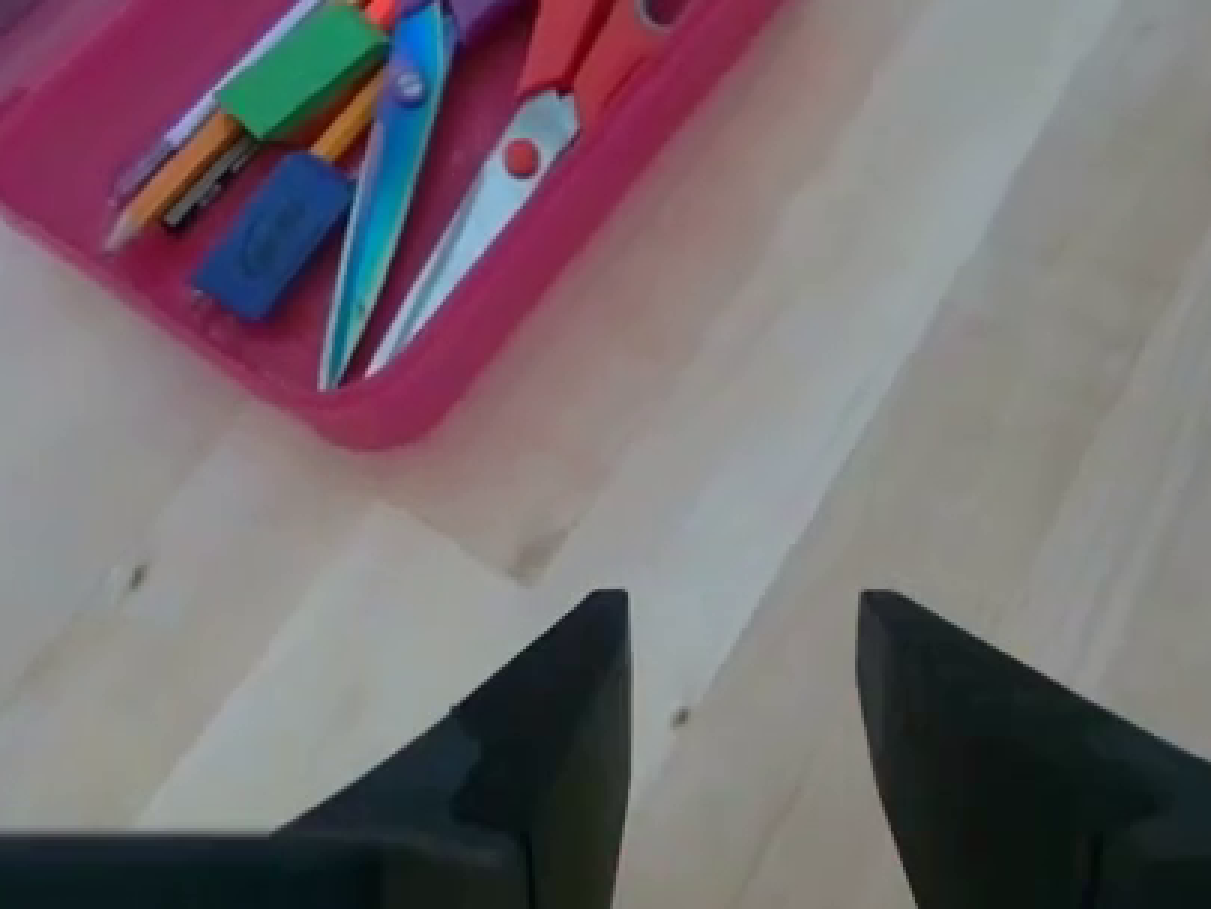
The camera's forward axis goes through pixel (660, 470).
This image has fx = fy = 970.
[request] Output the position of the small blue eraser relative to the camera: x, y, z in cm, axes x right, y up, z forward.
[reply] -10.6, 5.4, 25.4
